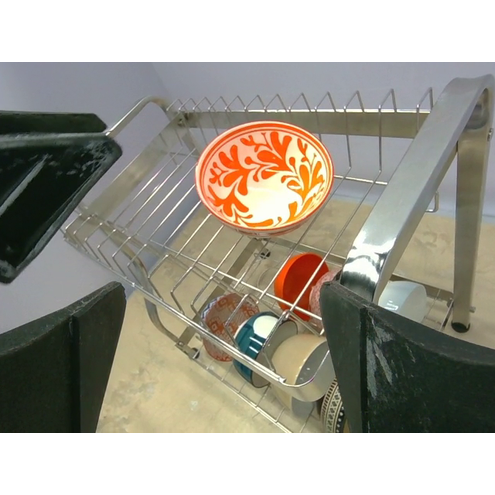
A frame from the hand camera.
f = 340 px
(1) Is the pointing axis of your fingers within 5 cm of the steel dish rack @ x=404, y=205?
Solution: No.
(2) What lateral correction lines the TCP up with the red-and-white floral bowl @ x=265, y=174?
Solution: Right 3.9 cm.
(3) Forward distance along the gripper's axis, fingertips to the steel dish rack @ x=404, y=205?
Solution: 4.5 cm.
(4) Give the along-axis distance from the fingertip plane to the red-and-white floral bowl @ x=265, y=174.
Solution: 17.0 cm.
